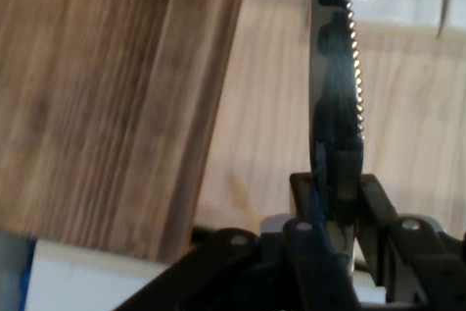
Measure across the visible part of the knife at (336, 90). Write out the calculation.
Actual size: about 1.5 cm
Endpoints: (309, 90), (361, 90)
Size in pixels = 361 - 309 = 52 px
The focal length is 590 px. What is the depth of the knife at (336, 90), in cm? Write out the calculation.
Distance from the camera = focal length * actual size / size in pixels = 590 * 1.5 / 52 = 17.0 cm
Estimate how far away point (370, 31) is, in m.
0.52
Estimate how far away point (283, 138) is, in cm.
50.9
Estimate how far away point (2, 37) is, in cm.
45.5
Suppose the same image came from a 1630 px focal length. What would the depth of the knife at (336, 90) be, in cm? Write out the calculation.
Distance from the camera = focal length * actual size / size in pixels = 1630 * 1.5 / 52 = 47.0 cm
